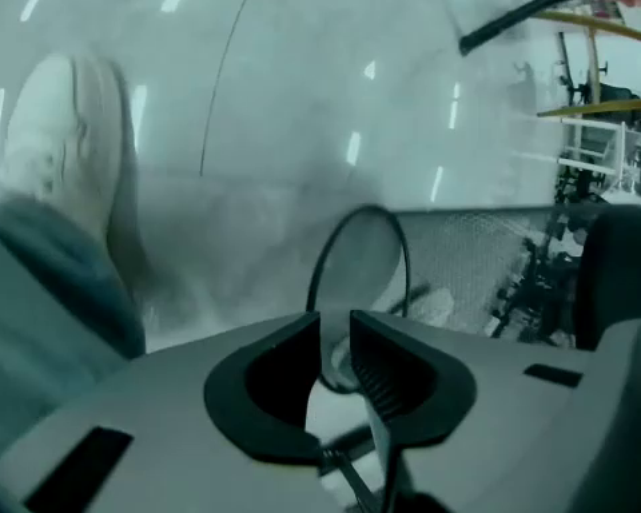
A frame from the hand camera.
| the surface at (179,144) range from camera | 128 millimetres |
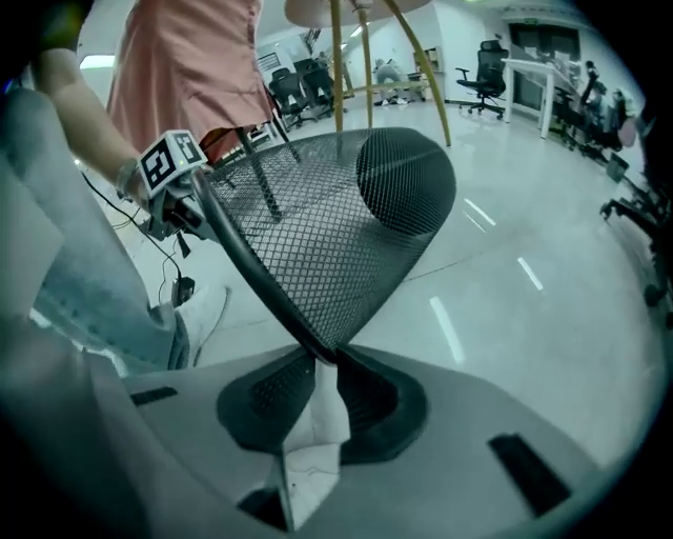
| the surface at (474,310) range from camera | 184 millimetres |
